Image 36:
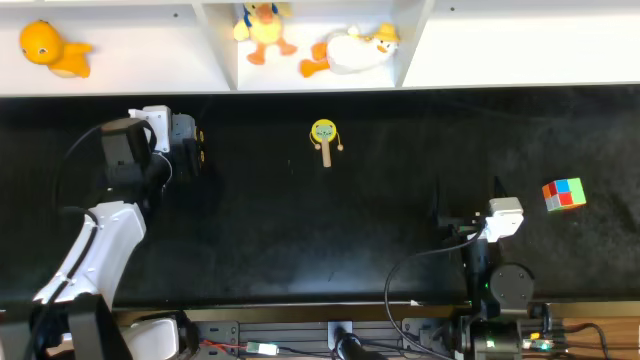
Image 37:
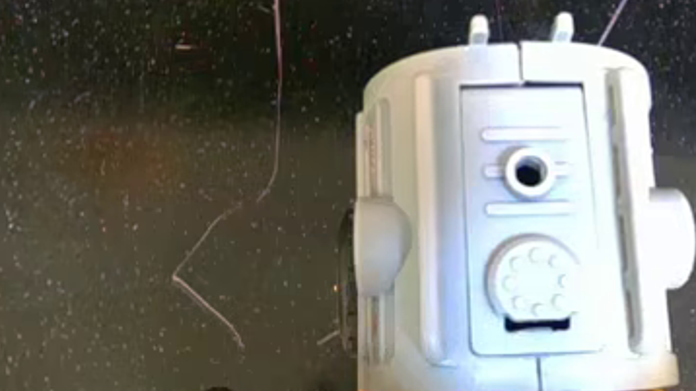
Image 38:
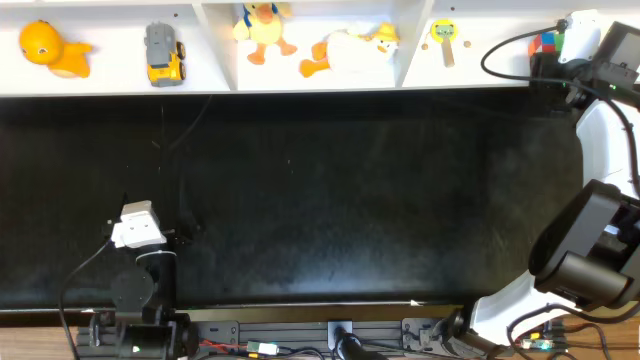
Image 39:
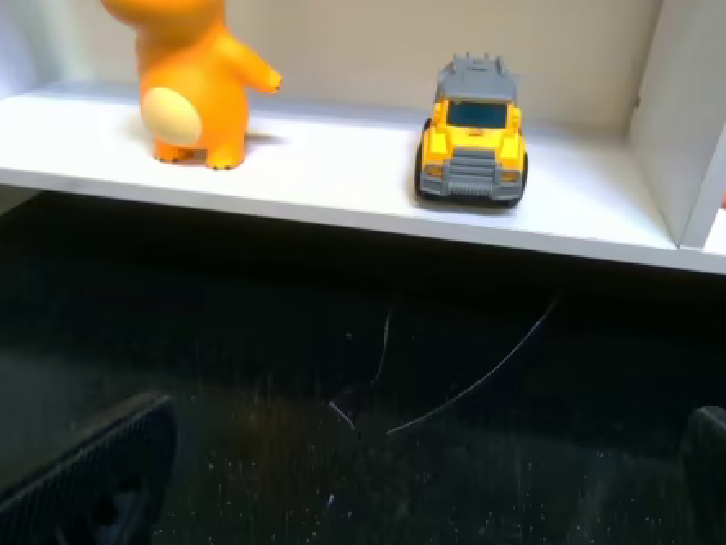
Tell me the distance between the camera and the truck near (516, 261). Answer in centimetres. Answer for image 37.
That's 7.9 centimetres.

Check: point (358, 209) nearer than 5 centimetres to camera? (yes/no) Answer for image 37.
no

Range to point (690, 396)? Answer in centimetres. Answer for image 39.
It's 30.0 centimetres away.

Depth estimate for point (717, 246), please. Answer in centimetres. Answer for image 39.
Roughly 27.3 centimetres.

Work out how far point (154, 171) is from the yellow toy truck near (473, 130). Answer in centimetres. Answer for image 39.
Around 20.6 centimetres.

